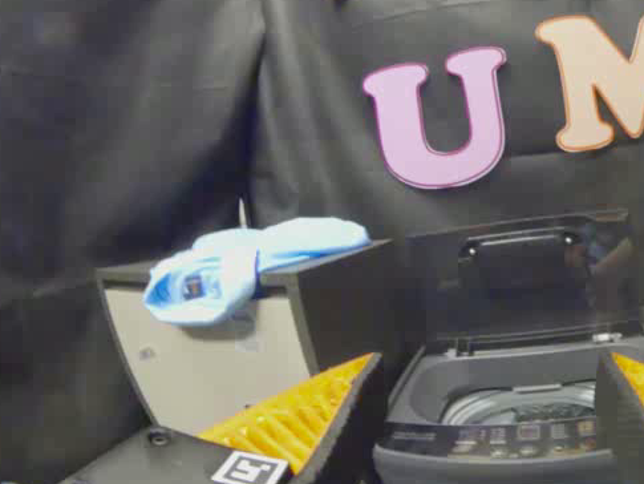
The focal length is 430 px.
**How do the spot at pixel (549, 99) and the cabinet near (211, 359) compare, which is closer to the camera?**
the cabinet near (211, 359)

**Let me know the depth of the spot at pixel (275, 367).**
46.9 centimetres

**Which is closer: the spot at pixel (226, 270), the spot at pixel (278, 67)?**
the spot at pixel (226, 270)

**which one is more distant the spot at pixel (241, 278) or the spot at pixel (603, 206)**
the spot at pixel (603, 206)

**what's the real distance the spot at pixel (241, 278) to the spot at pixel (603, 206)**
62.8 centimetres

**how far away is the spot at pixel (340, 249) from the camera in this shot**
56.4 centimetres

